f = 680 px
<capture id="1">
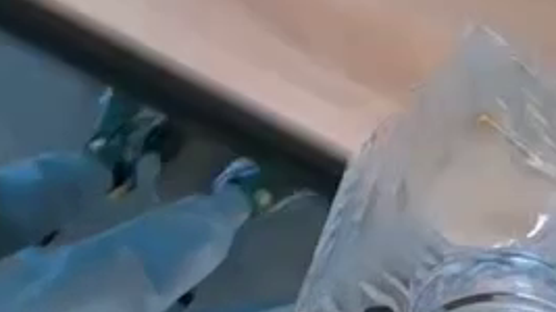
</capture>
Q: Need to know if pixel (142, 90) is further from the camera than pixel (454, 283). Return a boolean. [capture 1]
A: True
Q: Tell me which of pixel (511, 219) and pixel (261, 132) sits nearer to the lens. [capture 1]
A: pixel (511, 219)
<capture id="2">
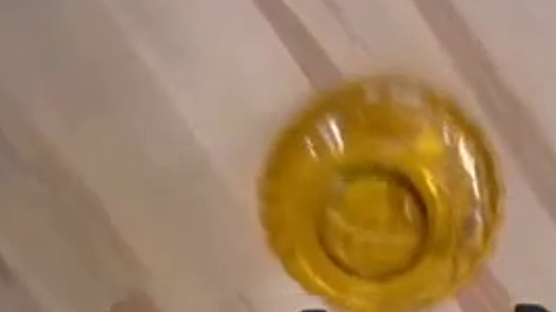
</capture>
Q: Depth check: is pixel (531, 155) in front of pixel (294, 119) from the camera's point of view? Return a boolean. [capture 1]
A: True
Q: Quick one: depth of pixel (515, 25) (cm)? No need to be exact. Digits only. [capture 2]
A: 22
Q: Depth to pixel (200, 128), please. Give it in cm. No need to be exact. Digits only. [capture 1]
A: 26
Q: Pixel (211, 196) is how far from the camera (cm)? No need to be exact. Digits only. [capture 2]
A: 25
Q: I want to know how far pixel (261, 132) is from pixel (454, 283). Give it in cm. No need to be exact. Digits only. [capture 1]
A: 16
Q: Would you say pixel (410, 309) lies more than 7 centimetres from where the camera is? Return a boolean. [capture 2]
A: True
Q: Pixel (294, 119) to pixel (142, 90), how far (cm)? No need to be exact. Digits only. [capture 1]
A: 6
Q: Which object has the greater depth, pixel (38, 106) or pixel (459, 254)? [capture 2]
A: pixel (38, 106)
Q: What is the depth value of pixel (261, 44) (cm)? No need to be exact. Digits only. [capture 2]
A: 24
